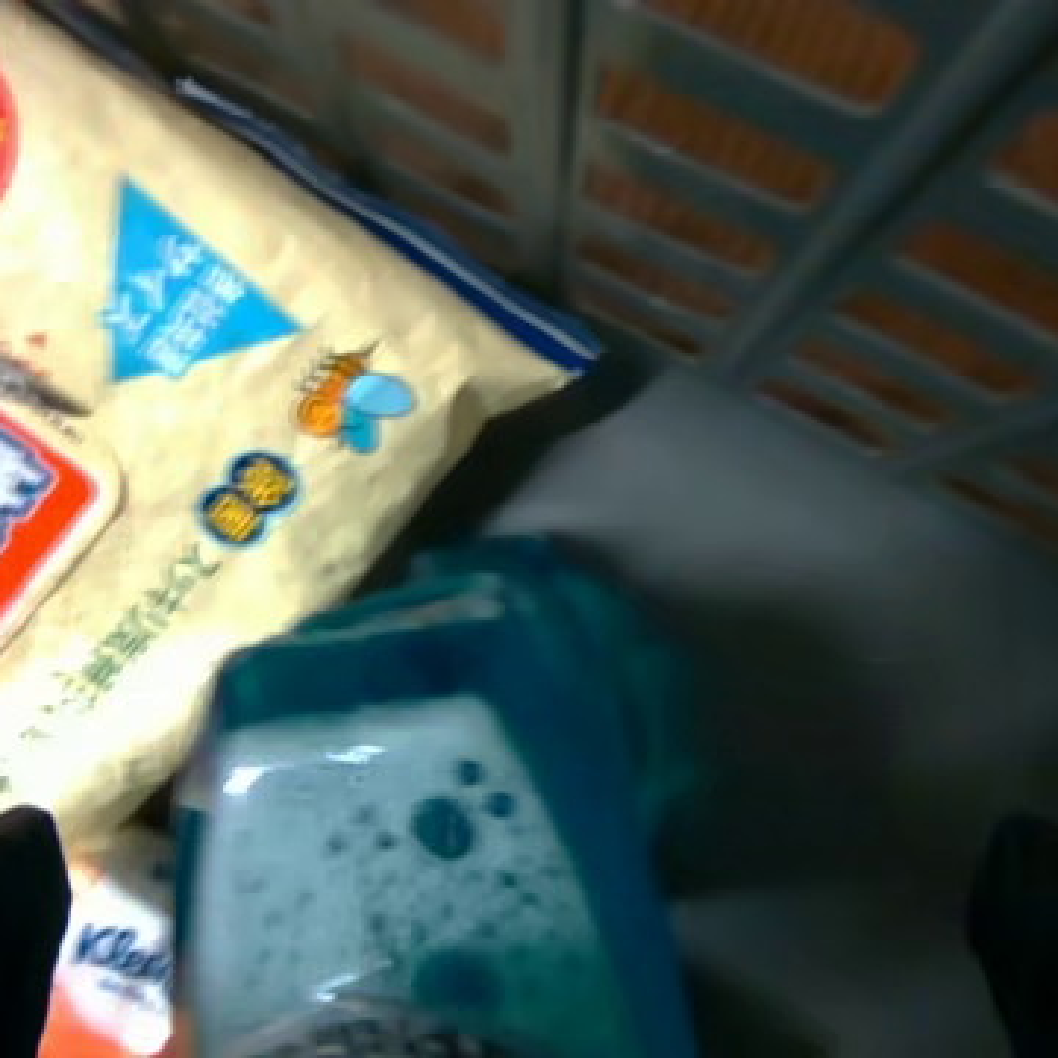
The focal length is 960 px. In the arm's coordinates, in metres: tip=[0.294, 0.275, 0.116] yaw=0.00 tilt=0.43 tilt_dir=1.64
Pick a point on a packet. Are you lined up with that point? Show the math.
Packet: pixel (174, 307)
Spot straight below the gripper: (523, 680)
Gap right in the picture ≈ -0.054 m
Gap up in the picture ≈ 0.066 m
Picture right, in the arm's axes = (cos(yaw), sin(yaw)) = (cos(0.00), sin(0.00)) = (1.000, 0.000)
Picture up, in the arm's axes = (-sin(yaw), cos(yaw)) = (0.000, 1.000)
Move = gap right × picture right + gap up × picture up = -0.054 × (1.000, 0.000) + 0.066 × (0.000, 1.000) = (-0.054, 0.066) m
Target = tip + move = (0.294, 0.275) + (-0.054, 0.066) = (0.240, 0.341) m
Distance to move = √((-0.054)² + 0.066²) = 0.085 m
Lined up (within 0.02 m)? 0.085 ≥ 0.02, so no
